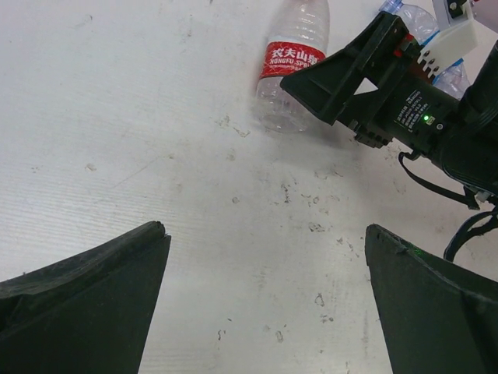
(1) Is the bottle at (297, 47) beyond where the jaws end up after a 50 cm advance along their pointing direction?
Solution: No.
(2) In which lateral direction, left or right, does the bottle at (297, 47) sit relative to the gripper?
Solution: Right.
